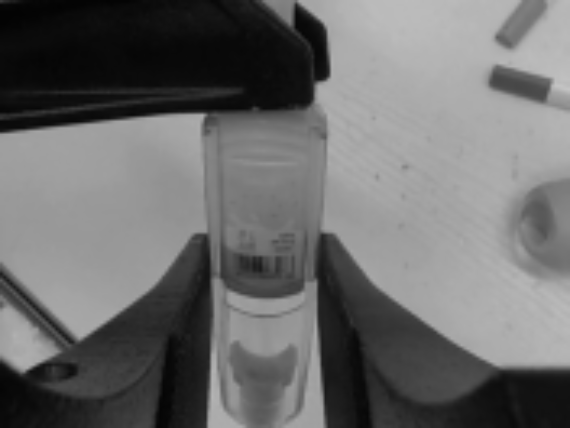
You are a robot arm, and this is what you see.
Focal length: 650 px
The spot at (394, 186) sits 0.35 meters from the camera.
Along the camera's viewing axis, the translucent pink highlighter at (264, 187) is 0.13 meters out.
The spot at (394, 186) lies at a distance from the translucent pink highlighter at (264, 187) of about 0.23 meters.
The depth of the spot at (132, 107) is 0.12 meters.
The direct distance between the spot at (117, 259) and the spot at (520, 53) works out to 0.25 meters.
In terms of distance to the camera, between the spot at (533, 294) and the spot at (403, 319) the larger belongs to the spot at (533, 294).
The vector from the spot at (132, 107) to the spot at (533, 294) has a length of 0.26 meters.
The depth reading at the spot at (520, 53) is 0.34 meters.
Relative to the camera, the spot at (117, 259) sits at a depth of 0.38 meters.
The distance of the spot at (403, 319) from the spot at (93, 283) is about 0.31 meters.
